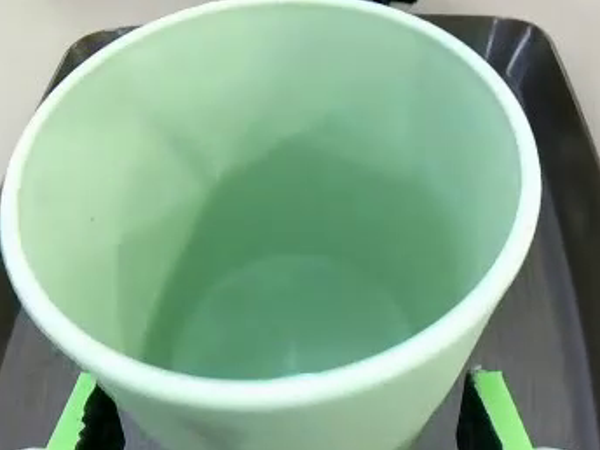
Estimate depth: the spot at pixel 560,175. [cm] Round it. 28 cm
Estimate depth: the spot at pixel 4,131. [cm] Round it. 36 cm
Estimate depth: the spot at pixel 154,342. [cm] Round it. 14 cm
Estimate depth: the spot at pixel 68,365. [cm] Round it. 25 cm
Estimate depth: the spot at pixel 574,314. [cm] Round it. 25 cm
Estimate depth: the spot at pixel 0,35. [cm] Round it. 43 cm
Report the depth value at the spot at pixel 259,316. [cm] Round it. 15 cm
